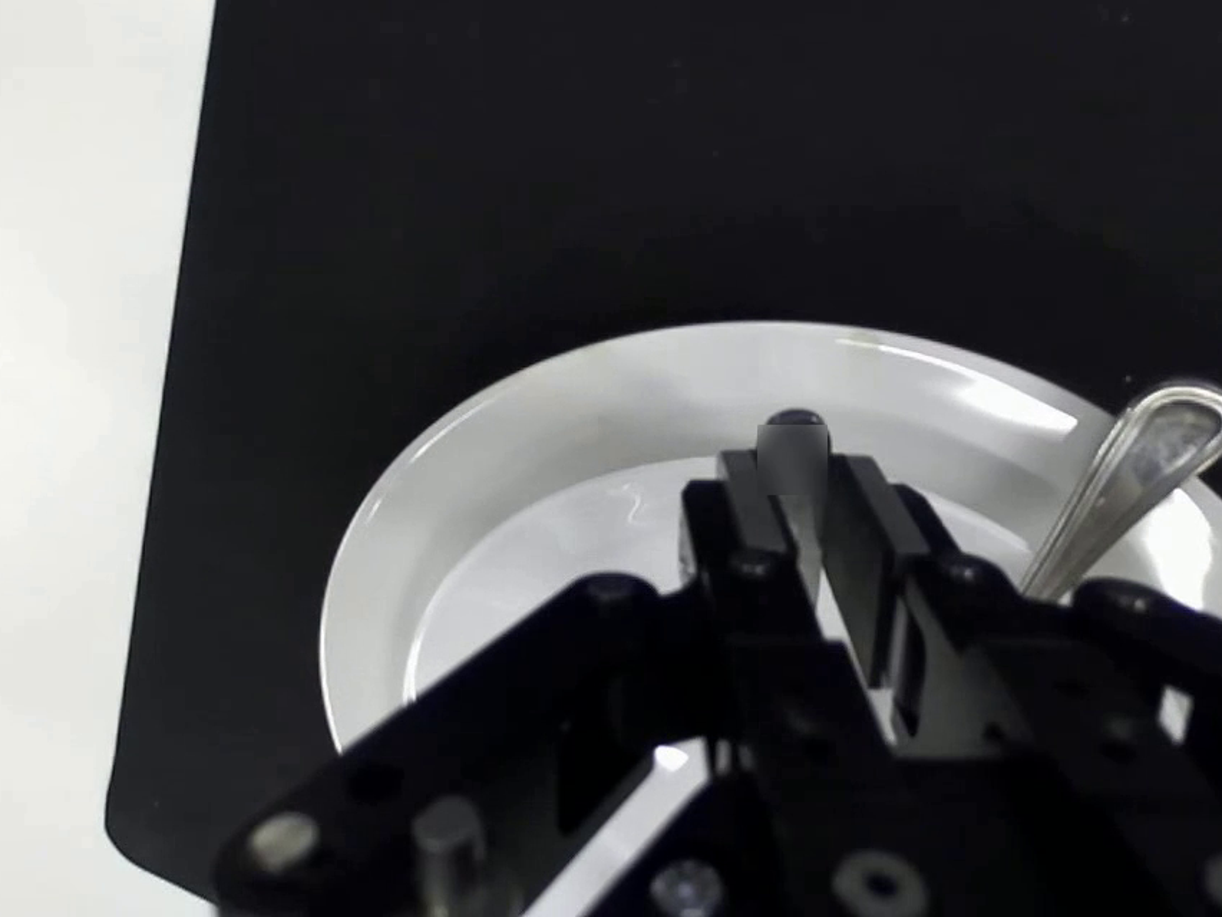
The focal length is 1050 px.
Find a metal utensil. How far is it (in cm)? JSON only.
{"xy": [1178, 426], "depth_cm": 18.8}
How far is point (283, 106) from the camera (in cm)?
24.1
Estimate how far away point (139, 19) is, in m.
0.244
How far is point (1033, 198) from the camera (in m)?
0.209
